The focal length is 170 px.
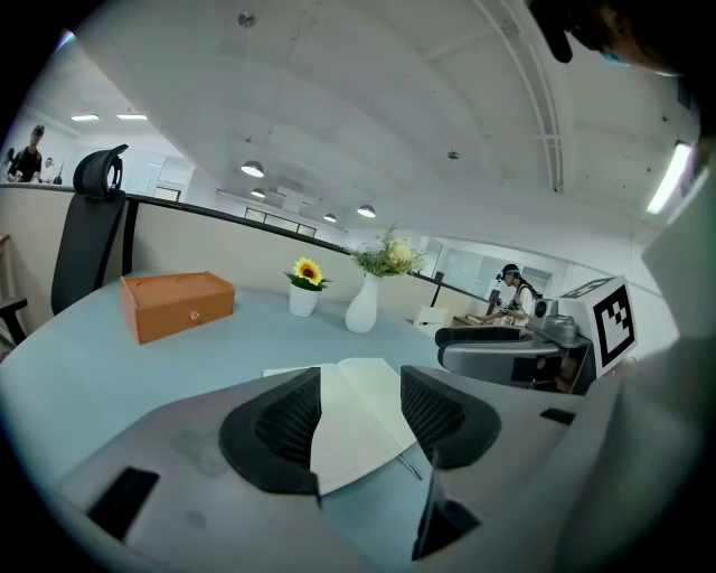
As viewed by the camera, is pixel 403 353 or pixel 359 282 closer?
pixel 403 353

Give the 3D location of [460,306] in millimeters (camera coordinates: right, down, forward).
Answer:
(1048, 220, 1640)

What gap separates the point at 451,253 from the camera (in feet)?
15.45

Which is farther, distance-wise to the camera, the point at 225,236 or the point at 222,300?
the point at 225,236

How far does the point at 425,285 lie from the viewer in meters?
1.20

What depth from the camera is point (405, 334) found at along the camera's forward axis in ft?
2.24

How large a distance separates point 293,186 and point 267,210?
4.068ft

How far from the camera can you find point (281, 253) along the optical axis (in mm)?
633

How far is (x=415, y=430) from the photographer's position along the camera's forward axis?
0.07 metres

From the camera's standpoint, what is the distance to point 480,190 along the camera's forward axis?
3092 mm

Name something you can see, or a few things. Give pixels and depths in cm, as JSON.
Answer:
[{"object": "pages", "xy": [356, 416], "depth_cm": 22.3}]

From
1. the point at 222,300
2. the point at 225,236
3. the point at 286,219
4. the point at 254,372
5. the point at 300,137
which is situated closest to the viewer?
the point at 254,372

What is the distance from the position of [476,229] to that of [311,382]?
13.372 ft

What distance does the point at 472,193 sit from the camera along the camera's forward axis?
10.691 ft

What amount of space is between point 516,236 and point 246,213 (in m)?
7.30

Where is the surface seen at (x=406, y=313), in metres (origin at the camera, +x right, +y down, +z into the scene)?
(0.320, 0.203, 1.169)

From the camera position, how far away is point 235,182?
4.18m

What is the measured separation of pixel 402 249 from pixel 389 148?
12.931 feet
